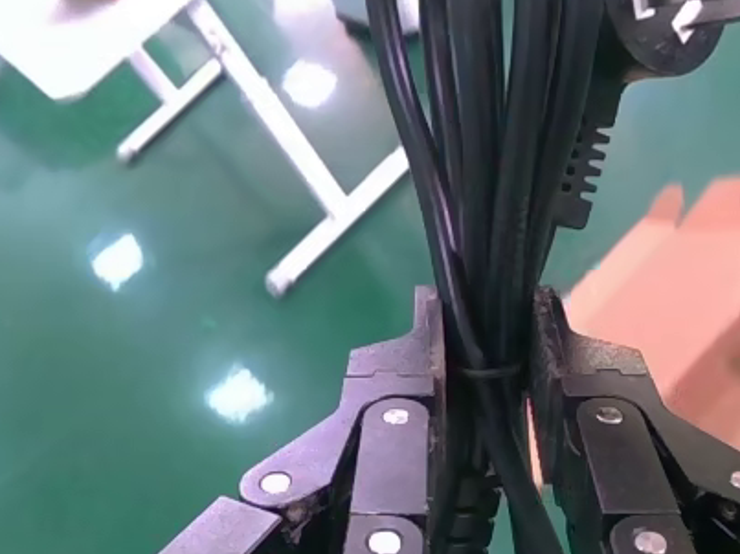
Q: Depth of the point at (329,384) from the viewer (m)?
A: About 1.370 metres.
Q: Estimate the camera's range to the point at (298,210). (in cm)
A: About 165.6 centimetres.
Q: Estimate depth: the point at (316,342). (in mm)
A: About 1435 millimetres.
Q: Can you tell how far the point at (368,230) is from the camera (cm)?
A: About 153.5 centimetres.
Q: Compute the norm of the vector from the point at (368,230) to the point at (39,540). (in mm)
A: About 802 millimetres.
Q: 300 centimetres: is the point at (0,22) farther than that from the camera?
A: No.
